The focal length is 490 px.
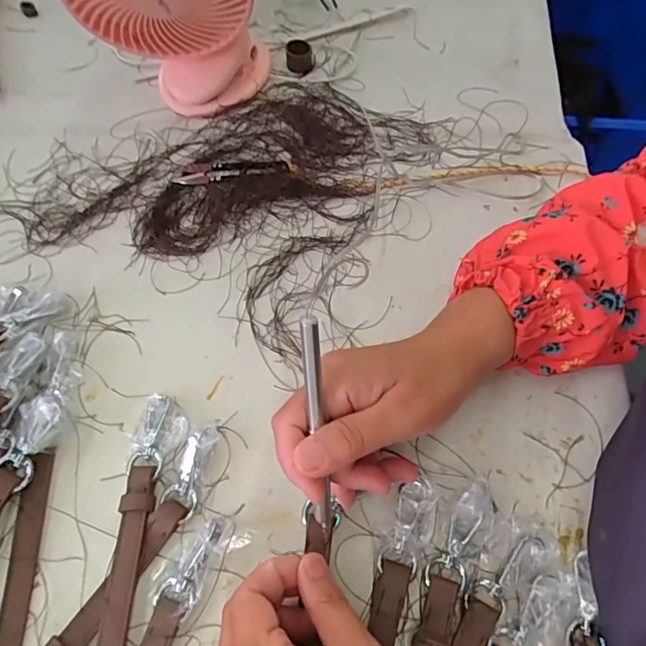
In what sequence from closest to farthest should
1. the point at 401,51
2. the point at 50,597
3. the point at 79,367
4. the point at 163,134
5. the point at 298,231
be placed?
the point at 50,597 → the point at 79,367 → the point at 298,231 → the point at 163,134 → the point at 401,51

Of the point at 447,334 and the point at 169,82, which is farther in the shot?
the point at 169,82

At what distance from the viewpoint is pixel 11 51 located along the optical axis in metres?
0.49

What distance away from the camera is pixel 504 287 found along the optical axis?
0.968 ft

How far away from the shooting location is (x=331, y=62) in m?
0.49

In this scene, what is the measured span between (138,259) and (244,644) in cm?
27.7

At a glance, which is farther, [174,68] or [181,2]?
[174,68]

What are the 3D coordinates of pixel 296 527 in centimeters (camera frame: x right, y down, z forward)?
(-1.6, 12.4, 29.9)

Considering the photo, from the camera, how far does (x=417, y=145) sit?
0.44 metres

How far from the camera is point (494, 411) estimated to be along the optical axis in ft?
1.09

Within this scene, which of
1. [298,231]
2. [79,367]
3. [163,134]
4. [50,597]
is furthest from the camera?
[163,134]

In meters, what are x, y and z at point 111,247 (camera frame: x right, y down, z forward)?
(-0.170, -0.061, 0.395)

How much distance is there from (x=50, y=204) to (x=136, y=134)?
96 millimetres

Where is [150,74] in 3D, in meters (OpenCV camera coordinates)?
(-0.168, -0.242, 0.481)

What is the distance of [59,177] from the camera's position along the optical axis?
0.43 m

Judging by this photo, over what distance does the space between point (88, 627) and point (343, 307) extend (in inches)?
9.75

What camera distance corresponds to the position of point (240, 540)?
28.5cm

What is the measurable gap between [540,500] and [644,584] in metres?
0.07

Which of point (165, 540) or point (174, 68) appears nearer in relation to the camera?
point (165, 540)

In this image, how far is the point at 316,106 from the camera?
1.472ft

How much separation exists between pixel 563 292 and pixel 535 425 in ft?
0.30

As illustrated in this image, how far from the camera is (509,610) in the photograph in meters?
0.27

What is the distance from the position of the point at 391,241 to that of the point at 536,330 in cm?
14.4
